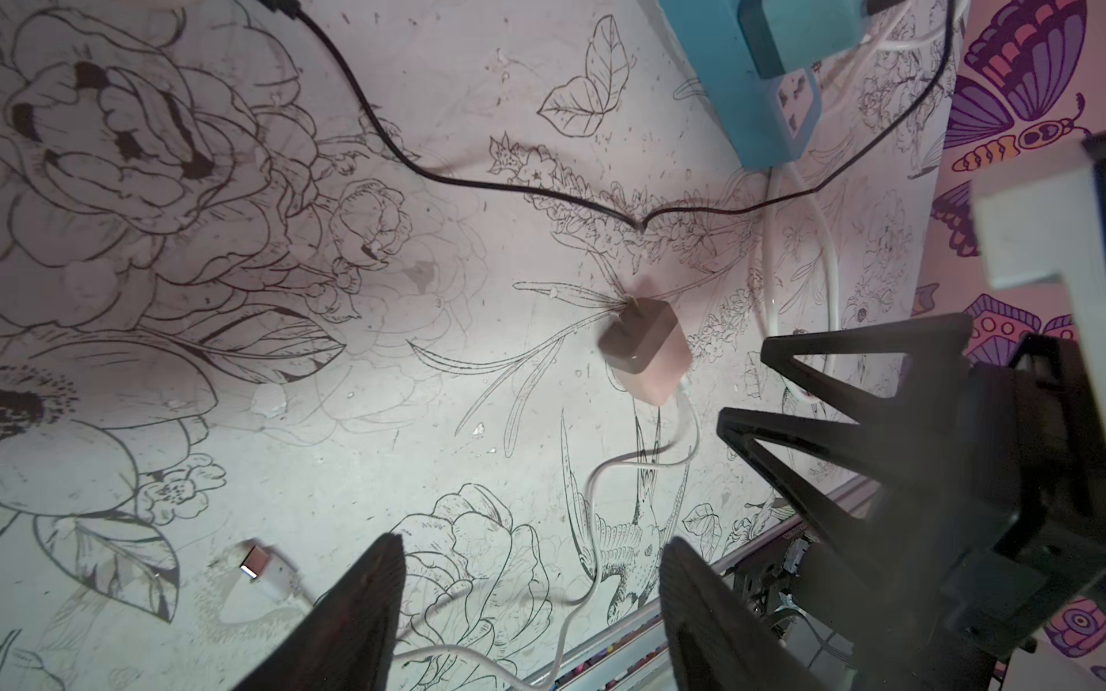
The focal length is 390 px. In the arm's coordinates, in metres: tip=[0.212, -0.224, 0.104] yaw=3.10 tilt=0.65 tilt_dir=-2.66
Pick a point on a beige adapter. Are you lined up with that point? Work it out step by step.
Beige adapter: at (643, 344)
Going straight down, the gripper lands at: (417, 428)
Offset right in the image ≈ 0.114 m
Offset up in the image ≈ 0.029 m
Image right, in the arm's axes = (cos(yaw), sin(yaw)) = (cos(3.10), sin(3.10)) = (-0.999, 0.042)
Image up, in the arm's axes = (-sin(yaw), cos(yaw)) = (-0.042, -0.999)
Move = offset right × image right + offset up × image up = 0.114 × (-0.999, 0.042) + 0.029 × (-0.042, -0.999) = (-0.115, -0.024) m
New position = tip + move = (0.212, -0.224) + (-0.115, -0.024) = (0.097, -0.248) m
Length of the move = √((-0.115)² + (-0.024)²) = 0.117 m
Lined up (within 0.02 m)? 0.117 ≥ 0.02, so no
